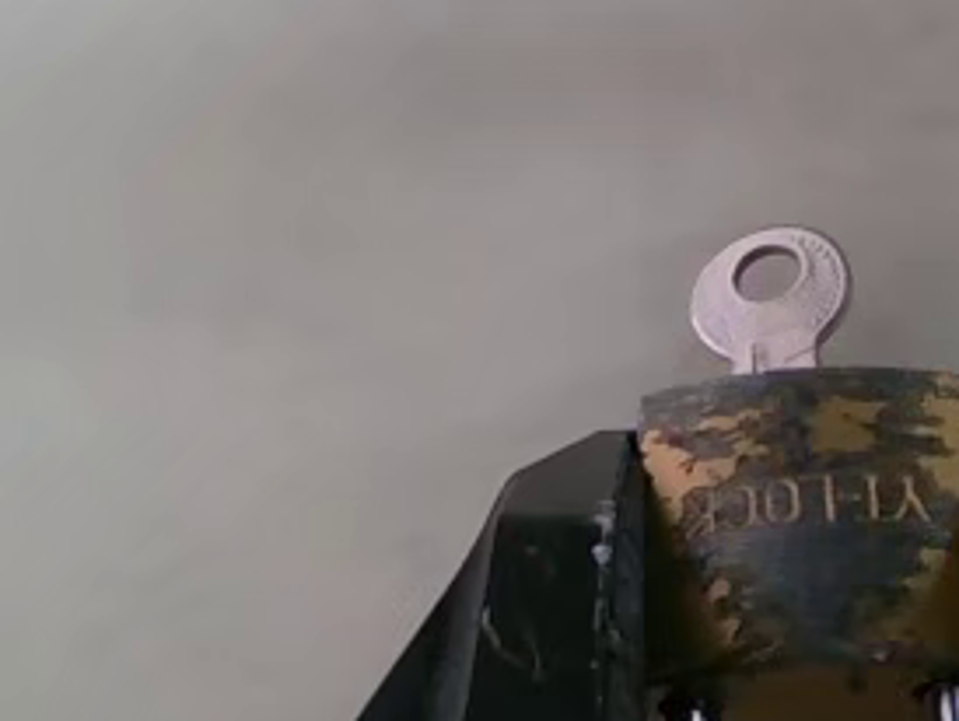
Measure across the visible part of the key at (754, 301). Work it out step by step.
Physical size ≈ 1.2 cm
Opposite edges: (691, 301), (845, 301)
Apparent size = 845 - 691 = 154 px
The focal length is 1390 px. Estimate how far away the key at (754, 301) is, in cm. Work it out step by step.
Depth = focal length * physical size / apparent size = 1390 * 1.2 / 154 = 10.8 cm
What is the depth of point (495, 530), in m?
0.079
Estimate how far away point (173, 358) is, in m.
0.112
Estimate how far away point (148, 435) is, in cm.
10.8
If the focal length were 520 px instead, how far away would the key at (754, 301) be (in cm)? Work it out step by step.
Depth = focal length * physical size / apparent size = 520 * 1.2 / 154 = 4.1 cm
